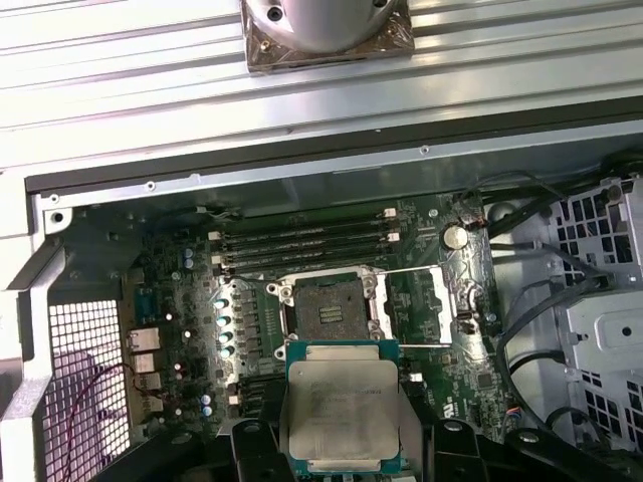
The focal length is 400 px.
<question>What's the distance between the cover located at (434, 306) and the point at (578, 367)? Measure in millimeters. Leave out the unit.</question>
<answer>112</answer>
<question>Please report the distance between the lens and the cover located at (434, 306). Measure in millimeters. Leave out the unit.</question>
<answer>338</answer>
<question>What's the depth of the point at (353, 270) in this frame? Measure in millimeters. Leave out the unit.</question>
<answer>340</answer>
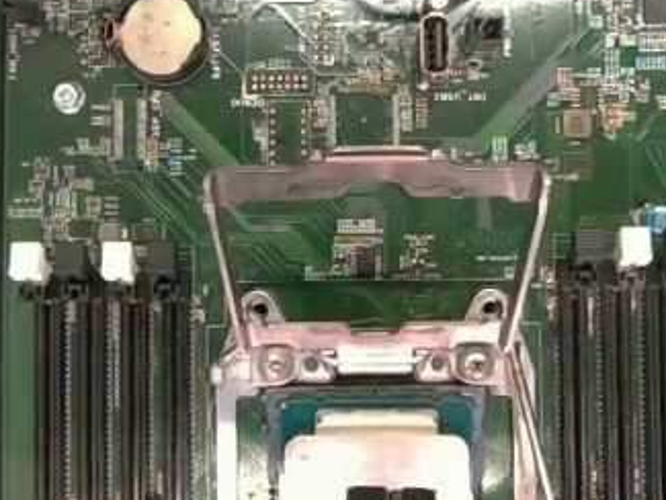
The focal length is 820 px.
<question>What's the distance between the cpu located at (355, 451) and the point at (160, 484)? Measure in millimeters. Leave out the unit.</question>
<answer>48</answer>
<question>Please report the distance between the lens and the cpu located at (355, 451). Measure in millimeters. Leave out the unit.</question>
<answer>188</answer>
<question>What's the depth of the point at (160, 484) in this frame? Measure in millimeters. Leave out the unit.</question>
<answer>197</answer>
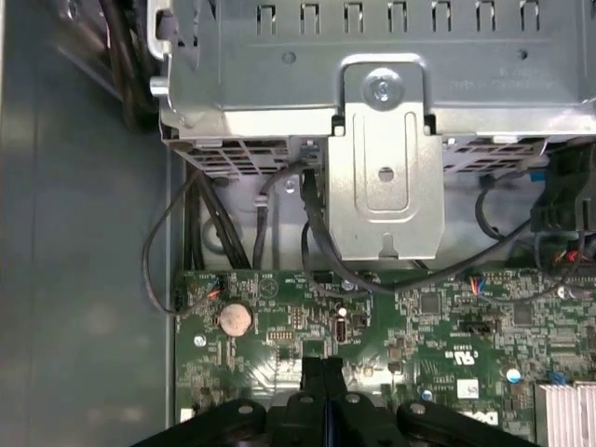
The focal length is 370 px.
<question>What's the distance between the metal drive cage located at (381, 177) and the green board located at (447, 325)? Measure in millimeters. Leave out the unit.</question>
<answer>126</answer>
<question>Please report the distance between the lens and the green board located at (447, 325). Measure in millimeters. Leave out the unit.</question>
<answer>231</answer>
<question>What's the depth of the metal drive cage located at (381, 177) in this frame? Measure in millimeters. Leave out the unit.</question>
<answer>157</answer>
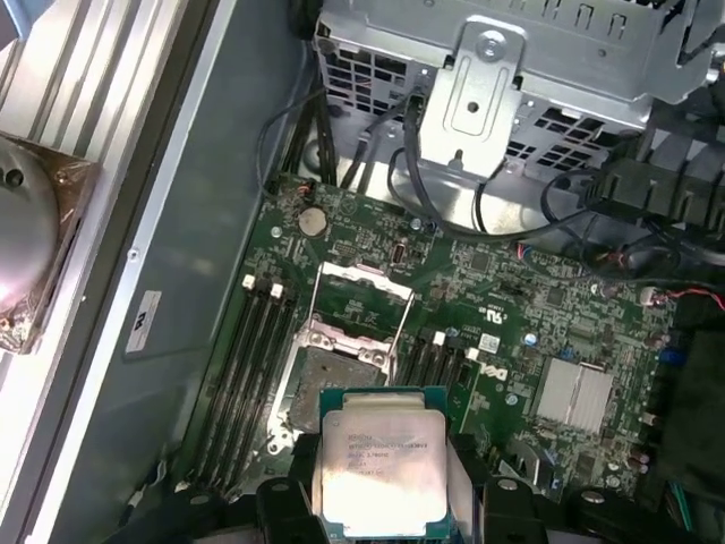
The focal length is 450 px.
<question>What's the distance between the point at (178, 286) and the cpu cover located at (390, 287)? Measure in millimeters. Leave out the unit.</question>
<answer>142</answer>
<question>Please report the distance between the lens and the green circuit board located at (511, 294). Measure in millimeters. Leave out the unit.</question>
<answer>318</answer>
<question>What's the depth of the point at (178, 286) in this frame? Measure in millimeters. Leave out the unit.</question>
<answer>238</answer>
